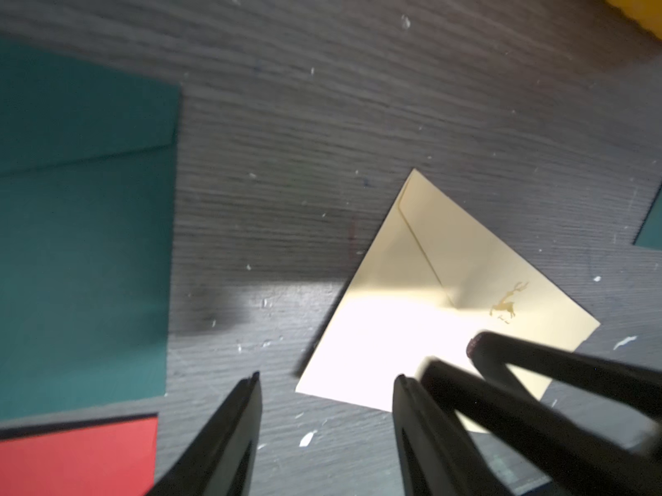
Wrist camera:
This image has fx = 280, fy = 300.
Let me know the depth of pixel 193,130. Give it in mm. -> I'd say 85 millimeters.
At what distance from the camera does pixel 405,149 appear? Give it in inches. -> 4.6 inches.
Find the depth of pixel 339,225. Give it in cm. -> Roughly 11.6 centimeters.
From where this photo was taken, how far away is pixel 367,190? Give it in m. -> Approximately 0.116 meters.
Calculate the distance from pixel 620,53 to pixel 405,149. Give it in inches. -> About 5.2 inches.
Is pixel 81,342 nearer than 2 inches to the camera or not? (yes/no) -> No.
